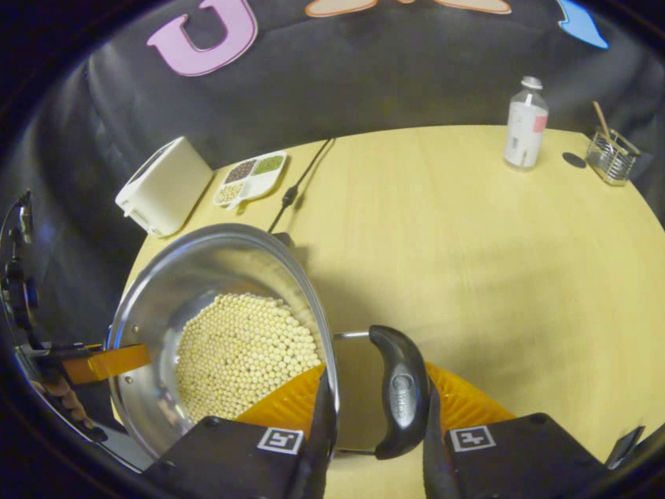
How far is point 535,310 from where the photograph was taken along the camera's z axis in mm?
147

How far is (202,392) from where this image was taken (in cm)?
17.7

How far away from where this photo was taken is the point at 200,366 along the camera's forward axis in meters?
0.193

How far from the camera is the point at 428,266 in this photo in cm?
20.2

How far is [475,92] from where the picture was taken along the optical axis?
0.319m

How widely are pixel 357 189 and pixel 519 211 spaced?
188mm

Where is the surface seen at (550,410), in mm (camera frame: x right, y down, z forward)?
(154, 135, 95)

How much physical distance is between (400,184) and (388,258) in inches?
4.57

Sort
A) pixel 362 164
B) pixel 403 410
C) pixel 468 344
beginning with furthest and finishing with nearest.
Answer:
pixel 362 164
pixel 468 344
pixel 403 410

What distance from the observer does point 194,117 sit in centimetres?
39.9

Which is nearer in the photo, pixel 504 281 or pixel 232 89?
pixel 504 281

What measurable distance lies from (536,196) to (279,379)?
0.335 metres

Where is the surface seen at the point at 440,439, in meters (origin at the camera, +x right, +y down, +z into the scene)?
(0.033, 0.072, 0.056)

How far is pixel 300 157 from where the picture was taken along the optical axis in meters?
0.393

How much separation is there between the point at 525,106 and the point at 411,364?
1.099ft

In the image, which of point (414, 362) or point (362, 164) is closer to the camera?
point (414, 362)

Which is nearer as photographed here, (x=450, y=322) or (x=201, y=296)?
(x=450, y=322)

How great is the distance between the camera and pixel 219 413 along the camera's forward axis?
160mm

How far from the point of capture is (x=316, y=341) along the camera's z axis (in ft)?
0.563

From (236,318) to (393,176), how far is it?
0.813ft

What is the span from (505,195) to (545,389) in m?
0.229

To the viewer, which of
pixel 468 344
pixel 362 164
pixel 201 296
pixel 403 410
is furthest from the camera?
pixel 362 164

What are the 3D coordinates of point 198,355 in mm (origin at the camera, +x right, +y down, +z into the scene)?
(-133, 111, 200)
